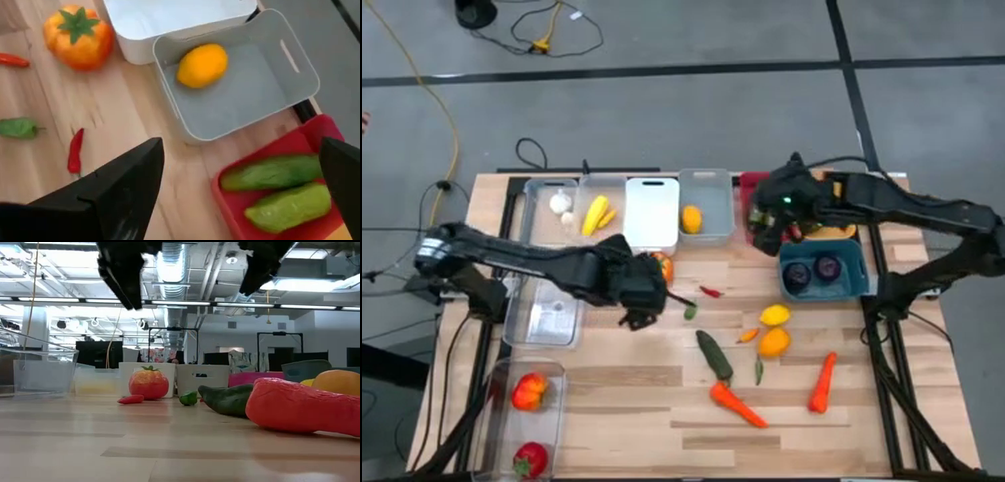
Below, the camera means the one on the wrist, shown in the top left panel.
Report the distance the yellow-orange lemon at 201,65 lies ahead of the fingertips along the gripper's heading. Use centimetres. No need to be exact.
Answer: 25
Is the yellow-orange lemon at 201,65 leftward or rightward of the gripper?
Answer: left
